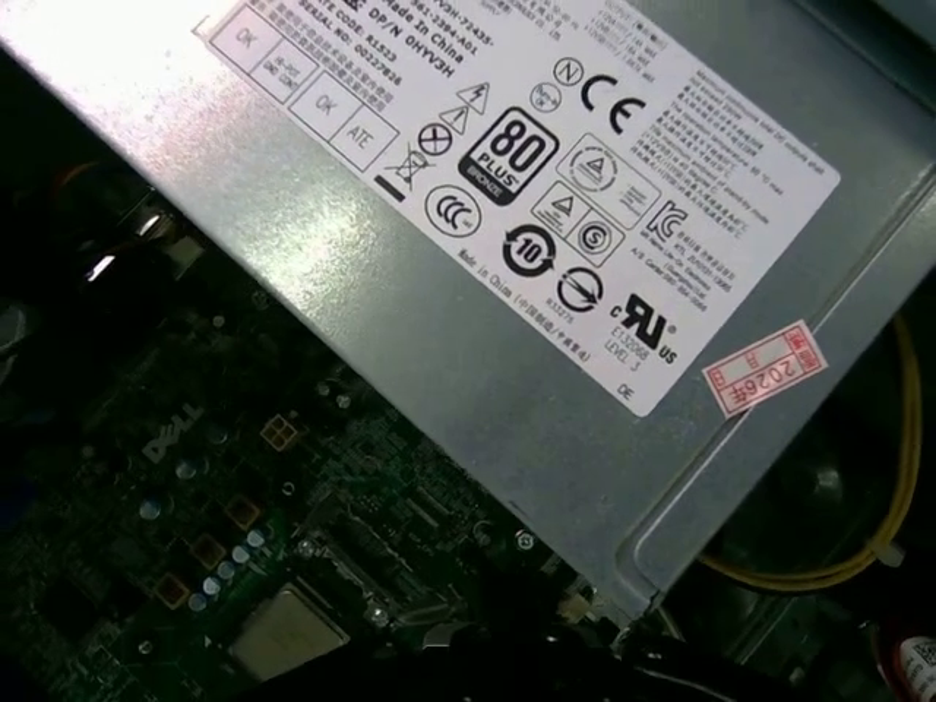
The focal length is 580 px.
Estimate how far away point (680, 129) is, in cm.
7.7
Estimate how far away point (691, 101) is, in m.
0.077
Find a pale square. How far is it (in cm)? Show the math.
Location: (288, 633)
Opposite edges: (252, 675), (318, 609)
Apparent size = √((318 - 252)² + (675 - 609)²) = 93 px
Actual size ≈ 3.3 cm
Depth = focal length × actual size / apparent size = 580 × 3.3 / 93 = 20.6 cm
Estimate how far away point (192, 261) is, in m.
0.193
